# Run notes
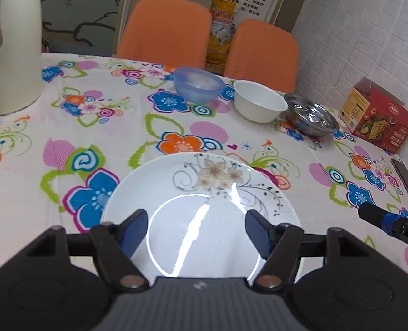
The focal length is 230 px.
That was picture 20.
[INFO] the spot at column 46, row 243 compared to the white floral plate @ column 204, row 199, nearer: spot at column 46, row 243
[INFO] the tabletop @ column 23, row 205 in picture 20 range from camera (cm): 18.6
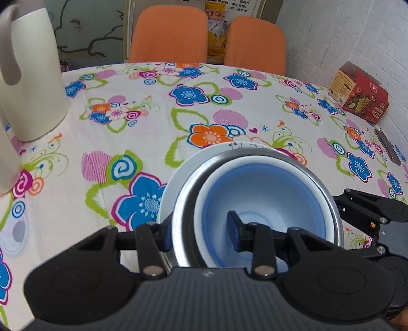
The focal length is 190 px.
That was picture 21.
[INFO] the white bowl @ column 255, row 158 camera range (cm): 14.8
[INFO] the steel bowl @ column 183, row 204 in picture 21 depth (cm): 12.1
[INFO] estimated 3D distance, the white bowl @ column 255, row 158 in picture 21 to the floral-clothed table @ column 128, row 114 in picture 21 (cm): 23.6
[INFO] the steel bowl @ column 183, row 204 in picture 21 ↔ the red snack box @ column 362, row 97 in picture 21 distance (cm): 69.5
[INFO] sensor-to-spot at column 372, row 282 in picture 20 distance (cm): 5.0
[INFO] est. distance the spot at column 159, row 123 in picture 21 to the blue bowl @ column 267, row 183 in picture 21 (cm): 19.9
